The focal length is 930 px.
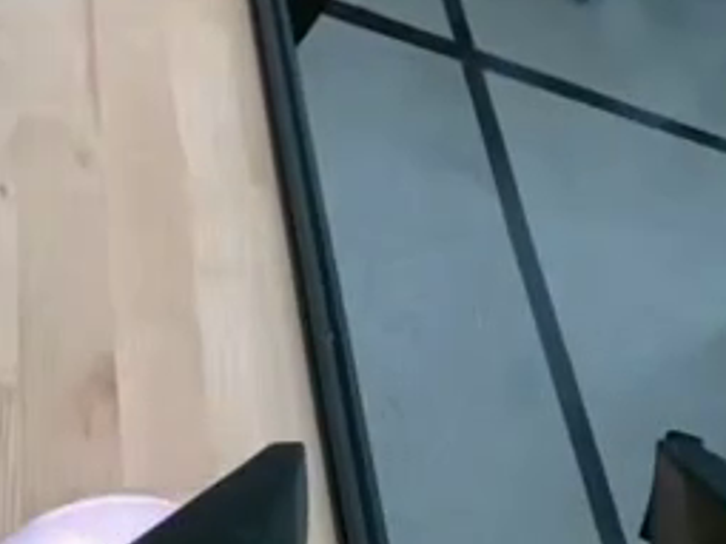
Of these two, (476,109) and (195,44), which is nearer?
(195,44)

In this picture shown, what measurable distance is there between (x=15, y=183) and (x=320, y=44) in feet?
5.561

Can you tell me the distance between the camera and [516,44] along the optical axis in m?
2.591

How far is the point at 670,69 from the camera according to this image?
3.024 metres

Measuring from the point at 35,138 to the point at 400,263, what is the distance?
1.384 m

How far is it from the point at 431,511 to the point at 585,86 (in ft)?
5.049

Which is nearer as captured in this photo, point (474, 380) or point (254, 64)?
point (254, 64)

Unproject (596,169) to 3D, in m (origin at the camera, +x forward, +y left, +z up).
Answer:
(2.455, -0.625, 0.272)

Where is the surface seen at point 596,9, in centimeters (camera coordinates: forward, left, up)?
(298.3, -75.4, 84.2)

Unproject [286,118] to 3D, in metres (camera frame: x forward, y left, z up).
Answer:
(0.609, 0.050, 0.100)

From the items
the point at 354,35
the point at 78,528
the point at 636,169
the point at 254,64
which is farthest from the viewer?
the point at 636,169

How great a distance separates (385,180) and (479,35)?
741mm

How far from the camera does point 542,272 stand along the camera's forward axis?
210.4cm

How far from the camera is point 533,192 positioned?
7.375ft

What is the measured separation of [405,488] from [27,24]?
1178 millimetres

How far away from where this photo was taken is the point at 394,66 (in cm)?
222.3

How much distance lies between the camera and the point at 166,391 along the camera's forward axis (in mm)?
472

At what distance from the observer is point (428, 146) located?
2.128 m

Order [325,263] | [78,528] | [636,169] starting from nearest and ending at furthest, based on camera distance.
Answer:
1. [78,528]
2. [325,263]
3. [636,169]

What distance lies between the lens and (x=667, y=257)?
2411 mm

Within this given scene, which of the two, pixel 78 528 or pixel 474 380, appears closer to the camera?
pixel 78 528

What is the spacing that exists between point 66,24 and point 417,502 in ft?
3.835

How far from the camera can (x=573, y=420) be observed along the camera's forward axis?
6.203ft
